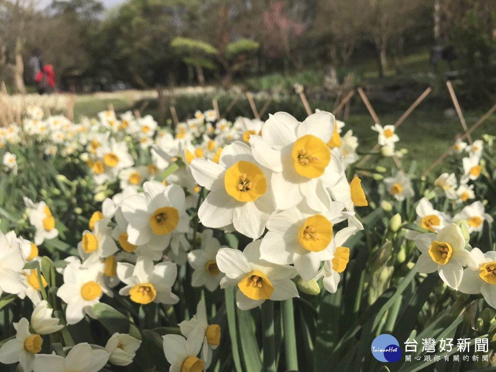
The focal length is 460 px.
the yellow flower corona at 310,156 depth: 18.7 centimetres
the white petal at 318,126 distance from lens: 19.5 centimetres
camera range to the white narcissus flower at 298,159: 18.7 centimetres
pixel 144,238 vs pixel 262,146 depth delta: 5.0 centimetres
